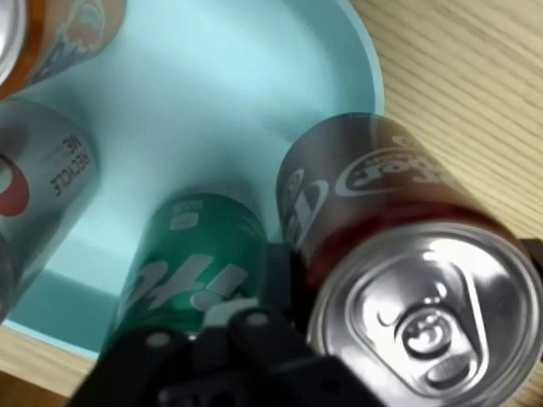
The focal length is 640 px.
Is it the case that the point at (413, 143) lies farther from the camera than the point at (449, 200)? Reply YES or NO. YES
For this photo, is the point at (98, 40) or the point at (376, 265) closer to the camera? the point at (376, 265)
Please report the distance between the lens and the point at (177, 282). (Unit: inches) about 8.5 inches
